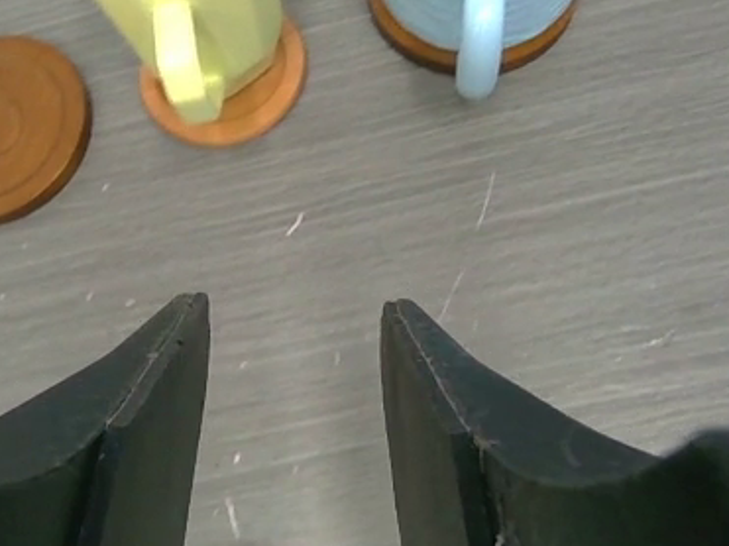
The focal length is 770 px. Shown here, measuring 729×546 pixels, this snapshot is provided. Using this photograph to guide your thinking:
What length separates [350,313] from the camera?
0.360 meters

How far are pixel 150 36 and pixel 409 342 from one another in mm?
242

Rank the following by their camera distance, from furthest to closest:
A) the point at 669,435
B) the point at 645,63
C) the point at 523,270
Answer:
the point at 645,63 > the point at 523,270 > the point at 669,435

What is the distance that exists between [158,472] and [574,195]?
305mm

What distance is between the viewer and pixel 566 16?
384 millimetres

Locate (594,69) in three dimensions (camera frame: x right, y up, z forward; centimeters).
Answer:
(11.4, 10.2, 38.8)

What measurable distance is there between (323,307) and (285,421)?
0.178ft

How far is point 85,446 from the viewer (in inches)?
2.92

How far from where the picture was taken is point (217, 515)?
0.338 metres

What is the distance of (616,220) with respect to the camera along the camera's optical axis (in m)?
0.366

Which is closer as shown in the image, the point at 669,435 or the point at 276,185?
the point at 669,435

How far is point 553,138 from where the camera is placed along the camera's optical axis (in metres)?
0.379

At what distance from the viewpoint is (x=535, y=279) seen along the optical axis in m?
0.360

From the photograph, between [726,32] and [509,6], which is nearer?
[509,6]

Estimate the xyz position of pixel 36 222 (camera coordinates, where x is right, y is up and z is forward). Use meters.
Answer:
(-0.168, 0.026, 0.383)

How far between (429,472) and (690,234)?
30.7cm

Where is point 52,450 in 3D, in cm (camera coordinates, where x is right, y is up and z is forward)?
(-3.0, -1.7, 7.3)

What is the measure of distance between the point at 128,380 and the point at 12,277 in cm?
31.5

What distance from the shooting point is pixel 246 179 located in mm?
382

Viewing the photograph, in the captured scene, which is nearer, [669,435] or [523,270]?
[669,435]

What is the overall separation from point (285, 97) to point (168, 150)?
67 millimetres

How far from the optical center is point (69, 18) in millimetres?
418

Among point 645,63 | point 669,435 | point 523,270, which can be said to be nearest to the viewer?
point 669,435
